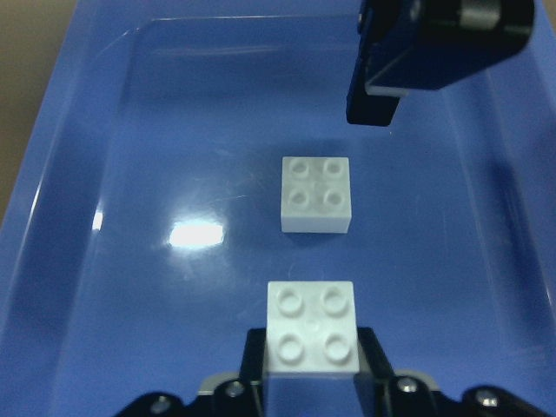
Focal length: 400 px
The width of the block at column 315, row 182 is 0.031 metres.
